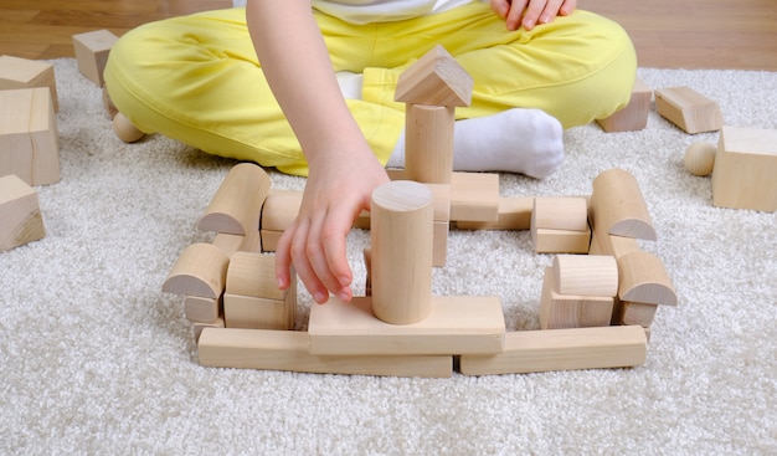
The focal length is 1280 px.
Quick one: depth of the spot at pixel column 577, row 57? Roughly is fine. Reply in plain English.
92 centimeters.
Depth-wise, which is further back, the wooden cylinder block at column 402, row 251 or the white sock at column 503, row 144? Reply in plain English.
The white sock sits farther back.
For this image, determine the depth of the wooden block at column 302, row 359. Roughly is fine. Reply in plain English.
It's about 70 centimeters away.
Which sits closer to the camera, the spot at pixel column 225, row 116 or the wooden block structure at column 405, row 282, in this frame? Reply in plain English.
The nearer one is the wooden block structure at column 405, row 282.
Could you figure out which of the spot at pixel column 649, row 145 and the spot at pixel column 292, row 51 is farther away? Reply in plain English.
That's the spot at pixel column 649, row 145.
